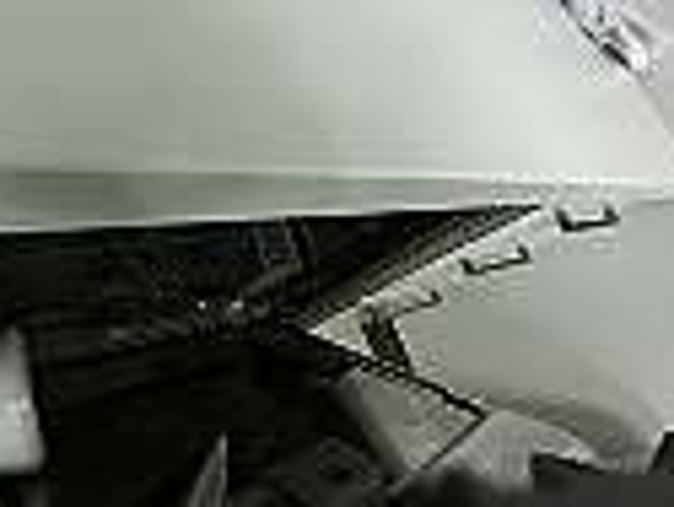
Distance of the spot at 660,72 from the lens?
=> 95.1 cm
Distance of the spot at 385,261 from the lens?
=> 91.9 cm
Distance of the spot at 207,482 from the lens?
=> 10.8 cm
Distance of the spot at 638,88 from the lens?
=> 91.5 cm
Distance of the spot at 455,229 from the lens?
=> 80.8 cm
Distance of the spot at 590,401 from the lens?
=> 104.8 cm
